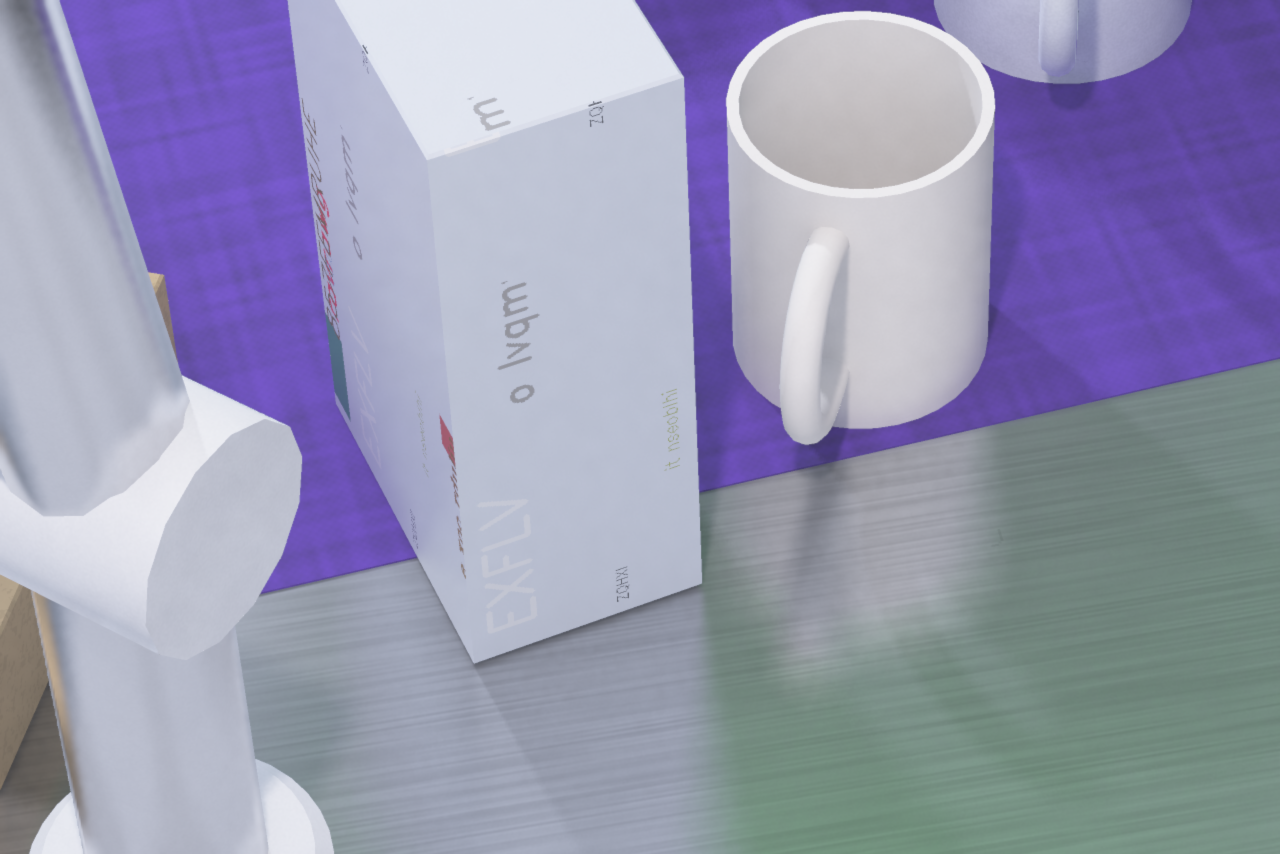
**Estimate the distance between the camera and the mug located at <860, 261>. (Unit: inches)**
45.7

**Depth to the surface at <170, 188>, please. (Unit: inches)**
50.1

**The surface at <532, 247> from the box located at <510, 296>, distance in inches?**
0.6

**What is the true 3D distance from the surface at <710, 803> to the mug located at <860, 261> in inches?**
5.5

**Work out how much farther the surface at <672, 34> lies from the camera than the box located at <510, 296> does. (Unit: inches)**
9.3

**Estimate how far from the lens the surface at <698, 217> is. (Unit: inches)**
49.6

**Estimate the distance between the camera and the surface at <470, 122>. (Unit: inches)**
40.8

